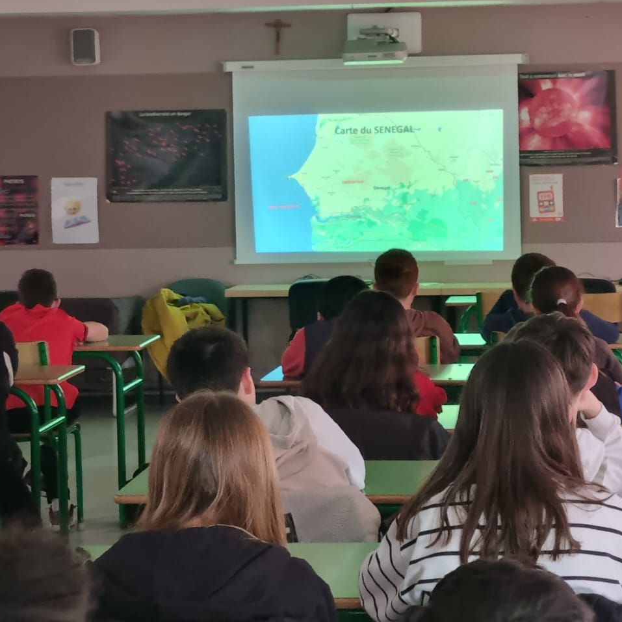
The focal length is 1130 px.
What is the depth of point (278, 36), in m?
8.05
